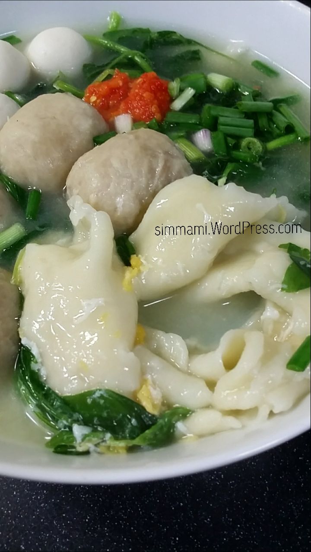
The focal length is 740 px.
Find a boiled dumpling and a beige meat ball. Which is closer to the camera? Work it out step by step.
Boiled dumpling: pixel (80, 309), depth ~ 22.7 cm
Beige meat ball: pixel (127, 175), depth ~ 25.0 cm
Compare the depths: 22.7 < 25.0
Answer: boiled dumpling
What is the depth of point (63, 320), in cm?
22.8
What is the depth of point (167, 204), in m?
0.243
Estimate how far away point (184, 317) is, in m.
0.248
